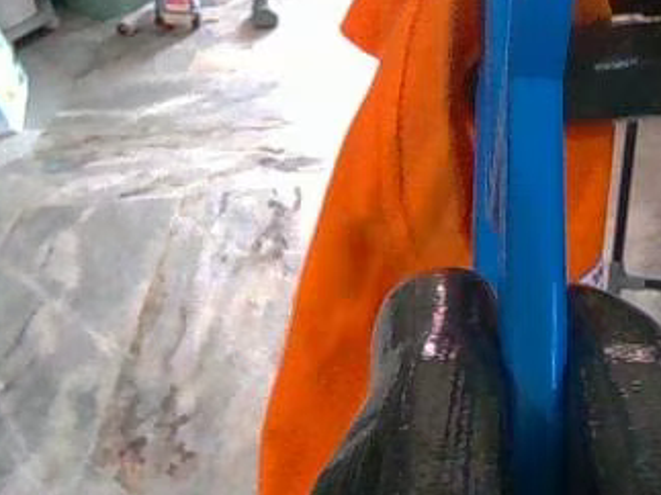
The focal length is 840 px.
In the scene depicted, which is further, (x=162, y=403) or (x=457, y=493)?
(x=162, y=403)

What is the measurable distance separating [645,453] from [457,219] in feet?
0.278

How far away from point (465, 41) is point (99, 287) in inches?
51.73

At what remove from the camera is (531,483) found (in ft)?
0.233

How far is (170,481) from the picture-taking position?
3.455 feet

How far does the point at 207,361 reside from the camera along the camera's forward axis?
1218mm

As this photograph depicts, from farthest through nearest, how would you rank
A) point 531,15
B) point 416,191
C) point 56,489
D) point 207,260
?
point 207,260 → point 56,489 → point 416,191 → point 531,15

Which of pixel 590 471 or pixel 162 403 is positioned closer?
pixel 590 471

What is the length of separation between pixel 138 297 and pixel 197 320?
121 mm

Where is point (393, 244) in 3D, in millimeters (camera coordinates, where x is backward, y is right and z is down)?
(-152, 12, -1)

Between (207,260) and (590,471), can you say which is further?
(207,260)

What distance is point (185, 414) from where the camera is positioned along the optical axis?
1141 mm

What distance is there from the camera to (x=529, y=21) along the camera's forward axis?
0.277 feet

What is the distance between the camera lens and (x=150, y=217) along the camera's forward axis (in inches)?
60.72

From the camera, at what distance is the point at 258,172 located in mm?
1643

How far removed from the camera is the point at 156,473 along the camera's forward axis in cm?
106.5

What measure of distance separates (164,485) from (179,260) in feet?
1.513

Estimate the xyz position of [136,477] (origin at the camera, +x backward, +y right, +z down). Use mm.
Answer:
(-1066, -235, 283)

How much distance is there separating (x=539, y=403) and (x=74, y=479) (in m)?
1.092

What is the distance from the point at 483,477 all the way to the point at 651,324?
1.17 inches

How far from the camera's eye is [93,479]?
1073mm

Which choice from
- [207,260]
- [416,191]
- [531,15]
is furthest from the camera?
[207,260]

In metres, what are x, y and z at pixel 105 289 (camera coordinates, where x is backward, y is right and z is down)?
(-1.379, -0.348, 0.066)
